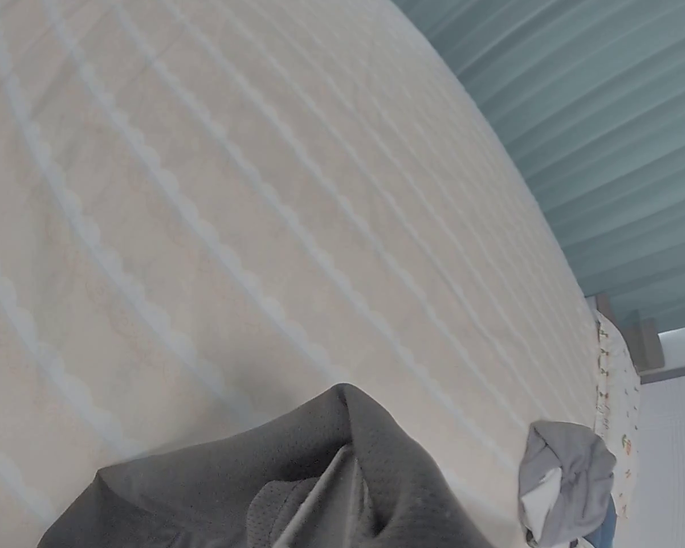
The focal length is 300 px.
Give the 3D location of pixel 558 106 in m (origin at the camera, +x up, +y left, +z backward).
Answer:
(0.715, -0.867, -0.936)

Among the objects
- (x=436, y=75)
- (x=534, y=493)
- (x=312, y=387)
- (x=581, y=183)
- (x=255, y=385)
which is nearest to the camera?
(x=255, y=385)

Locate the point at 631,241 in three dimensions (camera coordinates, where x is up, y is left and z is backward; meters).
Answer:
(0.176, -1.310, -0.978)

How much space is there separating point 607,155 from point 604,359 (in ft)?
2.753

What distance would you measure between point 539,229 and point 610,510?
32.35 inches

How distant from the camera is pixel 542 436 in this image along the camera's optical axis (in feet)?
1.292

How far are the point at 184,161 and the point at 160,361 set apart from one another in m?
0.174

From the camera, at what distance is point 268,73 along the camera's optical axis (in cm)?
34.8

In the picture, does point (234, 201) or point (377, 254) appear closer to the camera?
point (234, 201)

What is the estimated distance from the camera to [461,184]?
0.557m

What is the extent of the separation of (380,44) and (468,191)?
0.416m

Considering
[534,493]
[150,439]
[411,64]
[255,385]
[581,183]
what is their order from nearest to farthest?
[150,439], [255,385], [534,493], [411,64], [581,183]

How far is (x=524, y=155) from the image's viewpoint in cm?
113.3

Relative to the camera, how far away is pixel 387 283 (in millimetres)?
338

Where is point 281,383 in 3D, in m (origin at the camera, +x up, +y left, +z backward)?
(-0.089, 0.051, -0.231)

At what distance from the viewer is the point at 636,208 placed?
90.5 cm

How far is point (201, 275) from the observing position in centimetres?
22.7

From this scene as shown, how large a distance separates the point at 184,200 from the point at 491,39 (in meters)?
1.383

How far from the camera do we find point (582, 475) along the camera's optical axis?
0.335 m

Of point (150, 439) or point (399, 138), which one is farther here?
point (399, 138)

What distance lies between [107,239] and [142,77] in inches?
7.34

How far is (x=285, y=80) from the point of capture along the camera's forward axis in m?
0.362

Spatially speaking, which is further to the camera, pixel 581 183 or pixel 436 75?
pixel 581 183
